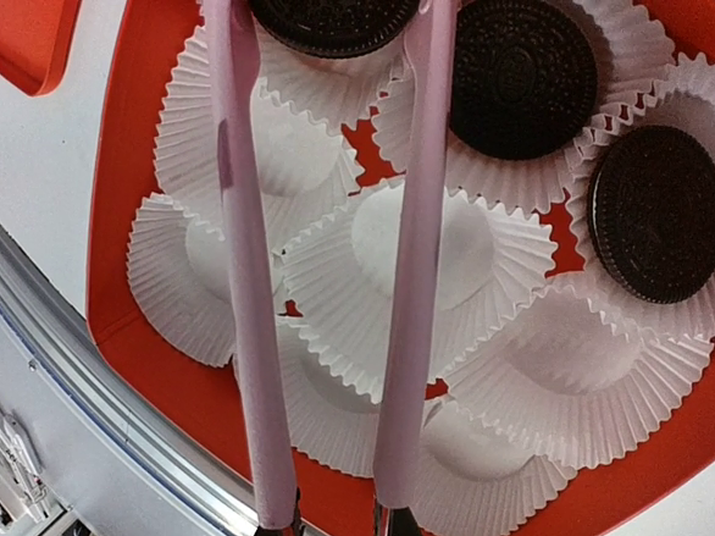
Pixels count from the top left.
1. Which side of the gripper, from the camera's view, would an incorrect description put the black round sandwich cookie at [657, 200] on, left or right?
left
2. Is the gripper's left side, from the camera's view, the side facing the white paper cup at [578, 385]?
no
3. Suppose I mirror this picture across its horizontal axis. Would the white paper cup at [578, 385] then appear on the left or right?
right
